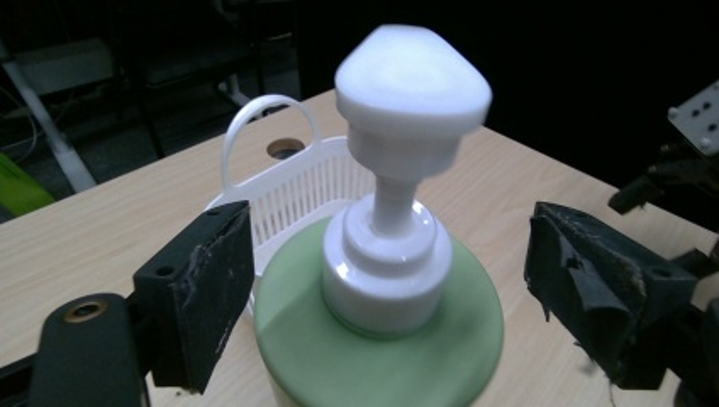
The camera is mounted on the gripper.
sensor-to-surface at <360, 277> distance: 10cm
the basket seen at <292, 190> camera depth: 35cm
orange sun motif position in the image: no orange sun motif visible
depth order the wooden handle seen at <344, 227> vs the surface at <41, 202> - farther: no wooden handle visible
